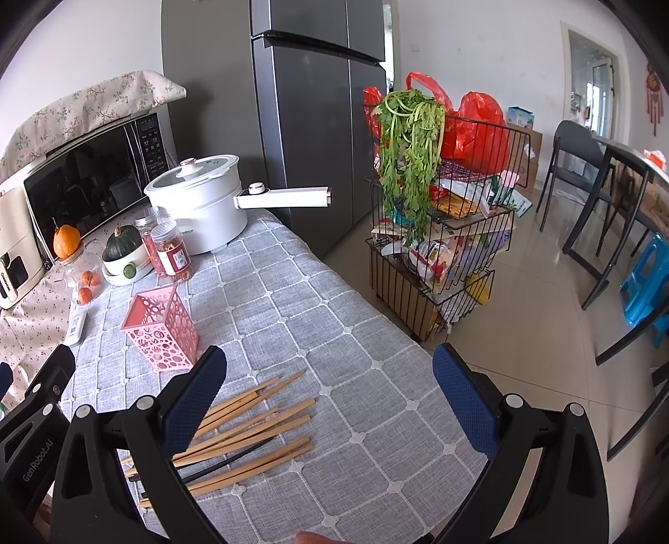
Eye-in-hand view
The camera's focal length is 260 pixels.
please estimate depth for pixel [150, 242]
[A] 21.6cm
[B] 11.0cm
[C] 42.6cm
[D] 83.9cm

C

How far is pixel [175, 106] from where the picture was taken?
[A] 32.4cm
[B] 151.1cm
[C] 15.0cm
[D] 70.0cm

D

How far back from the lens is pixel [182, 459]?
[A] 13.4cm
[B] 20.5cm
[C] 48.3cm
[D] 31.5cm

B

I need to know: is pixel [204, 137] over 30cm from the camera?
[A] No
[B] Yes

B

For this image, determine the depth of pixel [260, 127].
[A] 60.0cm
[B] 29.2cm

A

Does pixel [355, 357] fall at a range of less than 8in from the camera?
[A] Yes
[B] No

B

